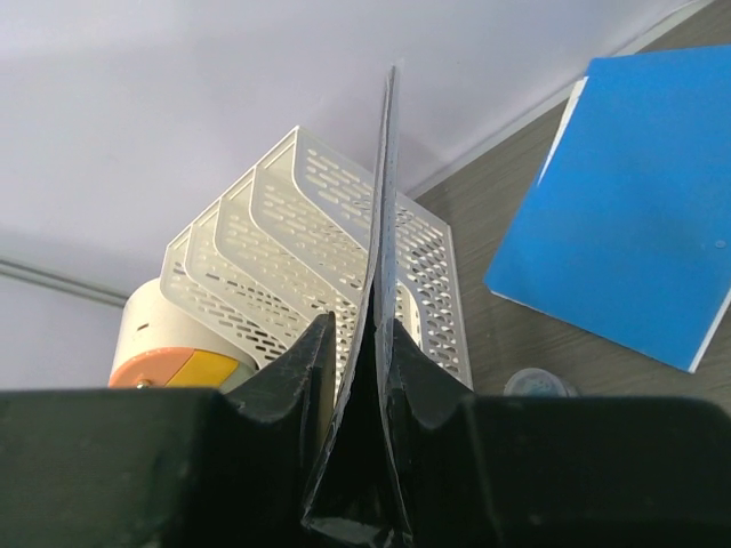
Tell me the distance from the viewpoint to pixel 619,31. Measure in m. I'd say 0.540 m.
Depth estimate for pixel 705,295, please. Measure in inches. Maybe 15.2 in.
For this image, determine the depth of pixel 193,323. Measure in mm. I'd estimate 740 mm.
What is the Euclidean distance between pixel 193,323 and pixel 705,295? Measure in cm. Approximately 68.5 cm.
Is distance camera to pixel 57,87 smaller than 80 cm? yes
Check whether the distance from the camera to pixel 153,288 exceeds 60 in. no
